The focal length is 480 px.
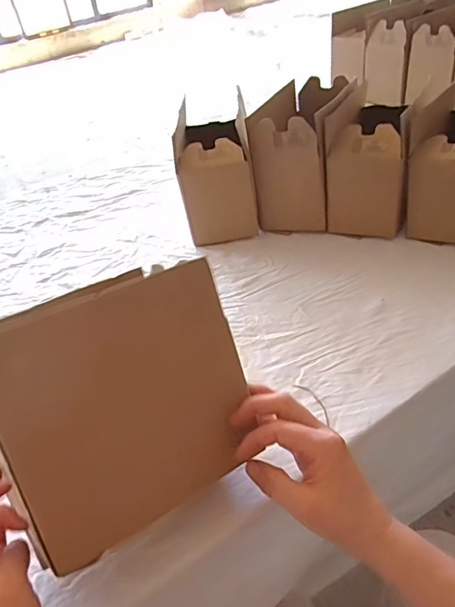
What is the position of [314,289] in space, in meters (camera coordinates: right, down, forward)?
(0.122, -0.020, 0.677)

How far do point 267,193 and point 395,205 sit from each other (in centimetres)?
19.5

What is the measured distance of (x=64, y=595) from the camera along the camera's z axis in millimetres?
393

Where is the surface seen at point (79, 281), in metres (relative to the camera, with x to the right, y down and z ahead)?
(-0.228, -0.034, 0.742)

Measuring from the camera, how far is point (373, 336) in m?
0.59

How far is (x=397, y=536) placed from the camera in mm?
354

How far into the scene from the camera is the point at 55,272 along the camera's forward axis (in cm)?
76.7

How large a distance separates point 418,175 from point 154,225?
44.2cm

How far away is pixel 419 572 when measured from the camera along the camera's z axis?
343mm

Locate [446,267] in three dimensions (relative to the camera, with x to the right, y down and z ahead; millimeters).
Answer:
(312, -51, 683)

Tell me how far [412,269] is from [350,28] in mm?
831

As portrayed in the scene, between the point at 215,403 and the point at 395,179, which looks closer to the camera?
the point at 215,403

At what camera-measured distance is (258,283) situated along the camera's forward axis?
70.1 centimetres

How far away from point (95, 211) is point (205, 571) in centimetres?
64.5

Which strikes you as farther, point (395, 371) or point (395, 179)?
point (395, 179)

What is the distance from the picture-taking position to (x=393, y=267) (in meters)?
0.69

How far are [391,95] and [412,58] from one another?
0.320 ft

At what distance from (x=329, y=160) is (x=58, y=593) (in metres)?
0.62

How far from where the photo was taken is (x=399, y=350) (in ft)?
1.87

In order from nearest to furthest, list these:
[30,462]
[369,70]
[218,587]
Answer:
[30,462] → [218,587] → [369,70]

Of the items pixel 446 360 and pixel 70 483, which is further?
pixel 446 360

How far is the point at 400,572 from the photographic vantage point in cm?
34.7

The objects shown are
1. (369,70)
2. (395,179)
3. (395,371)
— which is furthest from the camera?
(369,70)
